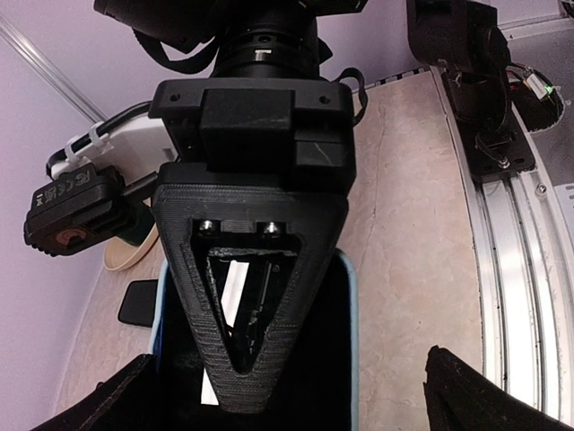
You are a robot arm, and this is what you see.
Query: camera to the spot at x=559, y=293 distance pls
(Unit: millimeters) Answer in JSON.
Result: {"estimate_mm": 174}
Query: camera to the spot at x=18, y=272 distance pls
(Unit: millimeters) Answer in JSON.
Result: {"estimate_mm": 479}
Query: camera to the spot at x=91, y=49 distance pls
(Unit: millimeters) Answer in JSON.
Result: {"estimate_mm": 537}
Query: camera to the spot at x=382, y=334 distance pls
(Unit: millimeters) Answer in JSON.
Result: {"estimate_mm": 247}
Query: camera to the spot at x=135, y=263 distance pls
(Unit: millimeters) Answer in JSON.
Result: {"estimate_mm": 544}
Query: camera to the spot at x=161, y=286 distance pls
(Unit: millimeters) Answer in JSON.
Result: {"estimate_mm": 108}
